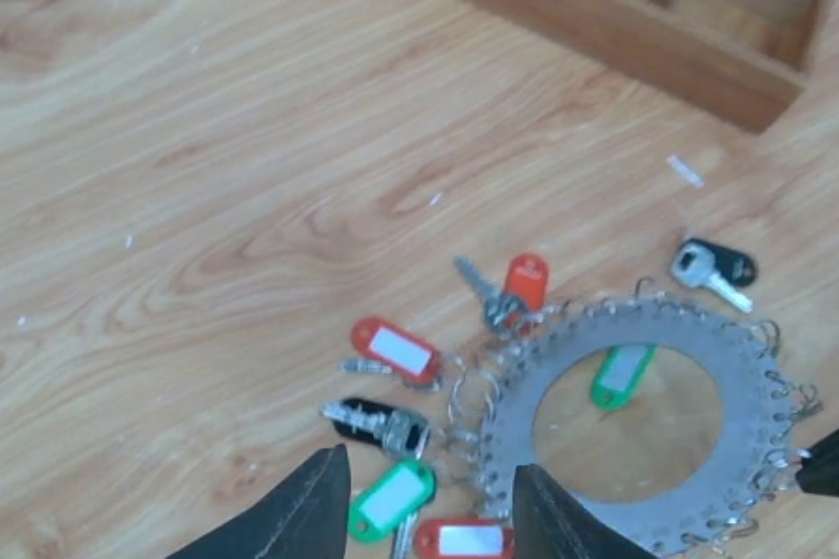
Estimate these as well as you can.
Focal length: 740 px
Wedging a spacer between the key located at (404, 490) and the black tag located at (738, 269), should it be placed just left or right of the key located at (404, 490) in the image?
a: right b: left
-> a
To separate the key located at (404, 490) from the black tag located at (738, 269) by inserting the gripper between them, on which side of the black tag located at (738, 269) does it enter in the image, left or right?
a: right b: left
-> b
